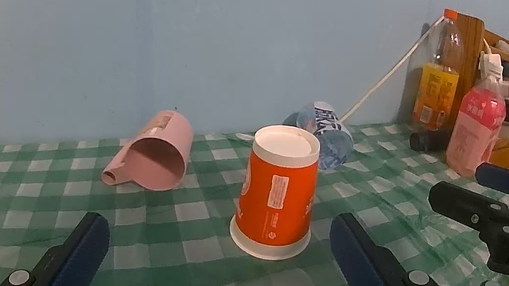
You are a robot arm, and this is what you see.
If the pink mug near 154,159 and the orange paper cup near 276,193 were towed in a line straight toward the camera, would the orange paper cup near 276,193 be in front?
yes
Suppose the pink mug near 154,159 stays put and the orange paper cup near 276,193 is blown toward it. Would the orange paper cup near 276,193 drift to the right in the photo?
no
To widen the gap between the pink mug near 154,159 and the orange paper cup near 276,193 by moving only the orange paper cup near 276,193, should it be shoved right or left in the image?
right
